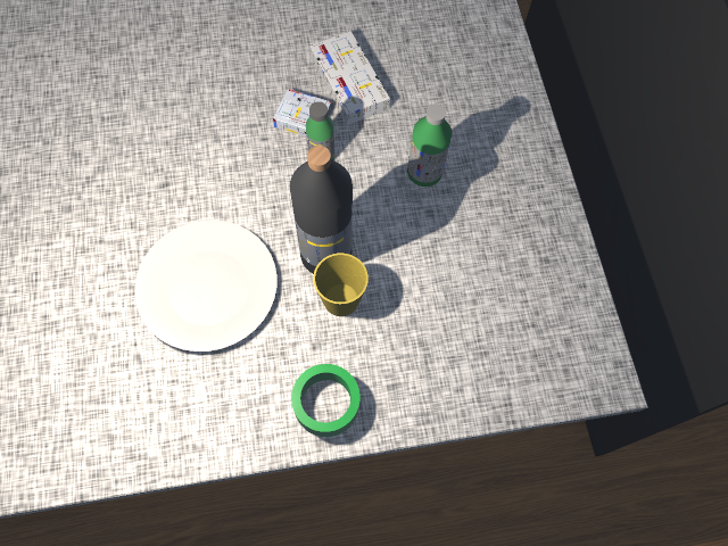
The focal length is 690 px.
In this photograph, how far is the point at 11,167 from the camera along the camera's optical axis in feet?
4.05

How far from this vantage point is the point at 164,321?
1119 mm

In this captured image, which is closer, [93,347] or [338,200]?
[338,200]

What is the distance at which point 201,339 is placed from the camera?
3.631 ft

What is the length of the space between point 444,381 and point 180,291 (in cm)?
45.8

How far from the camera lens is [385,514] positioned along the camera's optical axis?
165.2cm

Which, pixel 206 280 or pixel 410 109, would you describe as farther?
pixel 410 109

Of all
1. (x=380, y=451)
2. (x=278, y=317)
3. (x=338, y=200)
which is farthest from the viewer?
(x=278, y=317)

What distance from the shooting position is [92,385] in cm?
109.0

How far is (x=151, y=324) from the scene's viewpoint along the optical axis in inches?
43.61

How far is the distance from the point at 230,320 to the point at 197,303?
0.210 feet

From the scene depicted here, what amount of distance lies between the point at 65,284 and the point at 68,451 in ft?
0.90

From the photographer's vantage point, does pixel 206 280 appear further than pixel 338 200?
Yes

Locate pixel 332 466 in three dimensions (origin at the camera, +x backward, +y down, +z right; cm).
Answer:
(-169.2, 47.4, -7.7)

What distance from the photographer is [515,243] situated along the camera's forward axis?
1199 mm

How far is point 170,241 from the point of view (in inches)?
45.93

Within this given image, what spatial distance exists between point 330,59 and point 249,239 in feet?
1.28

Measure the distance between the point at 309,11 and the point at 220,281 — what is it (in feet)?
1.97

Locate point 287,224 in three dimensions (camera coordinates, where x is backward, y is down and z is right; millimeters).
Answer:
(-1204, -84, -134)

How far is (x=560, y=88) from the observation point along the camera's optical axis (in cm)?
159.8

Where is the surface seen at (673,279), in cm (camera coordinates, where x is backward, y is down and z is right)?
(-122.4, 1.1, 54.8)

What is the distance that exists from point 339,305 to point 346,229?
117 mm

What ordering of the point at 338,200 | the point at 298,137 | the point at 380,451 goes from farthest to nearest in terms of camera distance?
the point at 298,137
the point at 380,451
the point at 338,200
